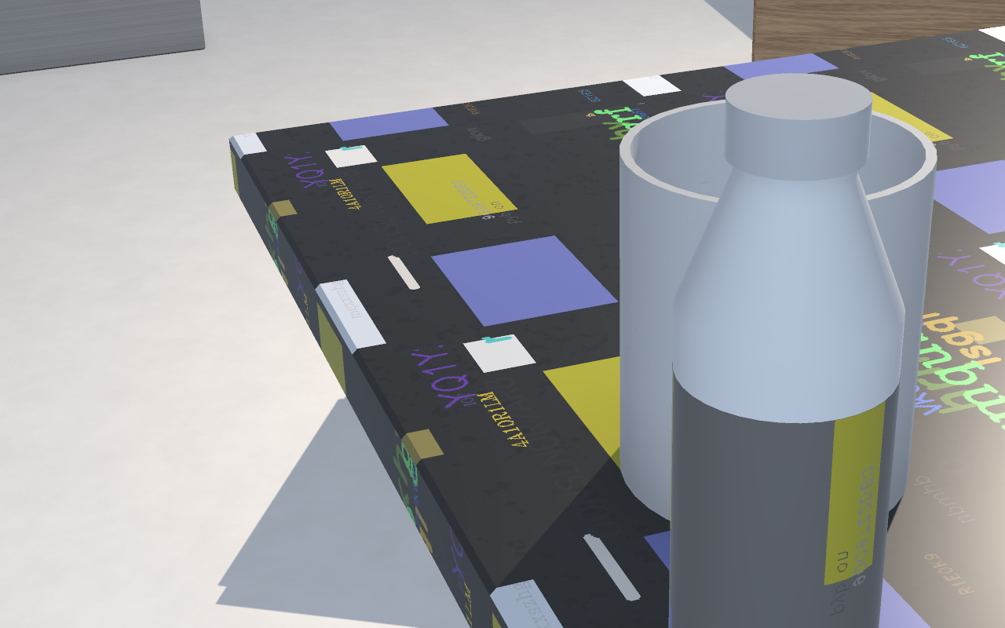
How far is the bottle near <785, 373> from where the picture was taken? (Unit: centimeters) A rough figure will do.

34 centimetres

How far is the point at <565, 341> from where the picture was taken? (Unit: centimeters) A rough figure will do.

58 centimetres

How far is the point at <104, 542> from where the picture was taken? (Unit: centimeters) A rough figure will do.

168 centimetres

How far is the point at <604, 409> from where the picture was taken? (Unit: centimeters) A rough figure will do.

54 centimetres

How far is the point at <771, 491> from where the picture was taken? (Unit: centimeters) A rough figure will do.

35 centimetres

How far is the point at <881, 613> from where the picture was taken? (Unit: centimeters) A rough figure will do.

44 centimetres

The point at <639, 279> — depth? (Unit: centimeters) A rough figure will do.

46 centimetres

